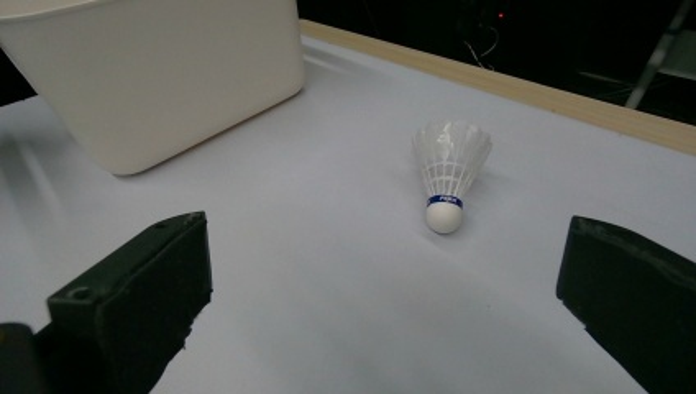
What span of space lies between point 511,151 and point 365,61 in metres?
0.250

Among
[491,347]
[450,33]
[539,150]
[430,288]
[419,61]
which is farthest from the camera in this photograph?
[450,33]

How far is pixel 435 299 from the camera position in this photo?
0.224 metres

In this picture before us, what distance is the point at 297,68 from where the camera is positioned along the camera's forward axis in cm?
40.5

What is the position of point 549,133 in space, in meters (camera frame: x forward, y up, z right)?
(0.338, 0.060, 0.192)

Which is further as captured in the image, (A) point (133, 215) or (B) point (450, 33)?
(B) point (450, 33)

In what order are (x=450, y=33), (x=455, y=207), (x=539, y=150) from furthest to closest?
(x=450, y=33) → (x=539, y=150) → (x=455, y=207)

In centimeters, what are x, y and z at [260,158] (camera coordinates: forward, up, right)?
(34.6, 3.7, -8.5)

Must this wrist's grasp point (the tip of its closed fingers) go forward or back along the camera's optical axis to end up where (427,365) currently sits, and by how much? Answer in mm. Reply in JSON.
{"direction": "forward", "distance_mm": 83}

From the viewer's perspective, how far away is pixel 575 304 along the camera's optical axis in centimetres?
8.2

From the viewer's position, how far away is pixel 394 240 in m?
0.261

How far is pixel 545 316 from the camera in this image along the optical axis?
0.210 meters

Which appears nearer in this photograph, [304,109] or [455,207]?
[455,207]

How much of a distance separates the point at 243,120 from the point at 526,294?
32.2 cm

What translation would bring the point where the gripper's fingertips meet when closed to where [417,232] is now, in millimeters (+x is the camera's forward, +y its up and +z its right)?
(152, -20, 43)

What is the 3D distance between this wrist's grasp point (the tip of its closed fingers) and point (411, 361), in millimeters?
124

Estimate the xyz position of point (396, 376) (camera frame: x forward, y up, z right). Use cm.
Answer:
(19.3, -9.8, 2.7)

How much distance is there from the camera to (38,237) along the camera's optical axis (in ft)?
0.960

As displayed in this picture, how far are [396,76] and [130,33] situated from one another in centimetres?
29.0

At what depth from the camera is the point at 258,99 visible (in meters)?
0.385

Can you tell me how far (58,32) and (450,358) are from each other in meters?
0.329

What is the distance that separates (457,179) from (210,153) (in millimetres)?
241

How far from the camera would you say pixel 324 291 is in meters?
0.235

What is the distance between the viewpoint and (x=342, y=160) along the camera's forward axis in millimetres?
335

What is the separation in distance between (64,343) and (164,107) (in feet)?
1.033

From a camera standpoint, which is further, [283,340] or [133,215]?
[133,215]

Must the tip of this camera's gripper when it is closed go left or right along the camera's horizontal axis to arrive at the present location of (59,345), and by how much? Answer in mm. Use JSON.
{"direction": "left", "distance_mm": 47}
